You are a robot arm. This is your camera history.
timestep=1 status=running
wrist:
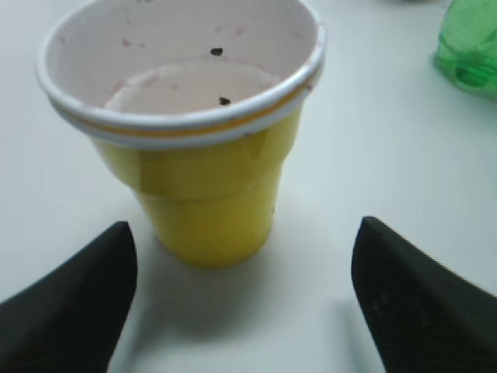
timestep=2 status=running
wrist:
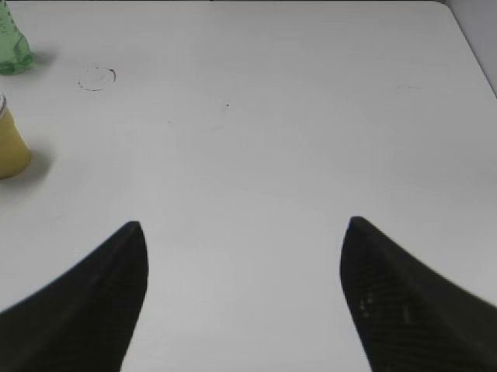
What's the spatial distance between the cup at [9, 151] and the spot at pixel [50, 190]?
Approx. 5.8 cm
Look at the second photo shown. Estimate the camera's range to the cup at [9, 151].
Approx. 40.7 cm
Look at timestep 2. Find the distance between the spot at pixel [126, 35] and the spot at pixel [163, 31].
Approx. 5.5 cm
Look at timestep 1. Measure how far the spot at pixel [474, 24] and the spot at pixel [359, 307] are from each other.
Approx. 15.7 cm
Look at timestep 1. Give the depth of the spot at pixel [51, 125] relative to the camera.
Approx. 20.7 cm
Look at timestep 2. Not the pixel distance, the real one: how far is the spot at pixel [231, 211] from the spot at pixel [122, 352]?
Approx. 28.8 cm
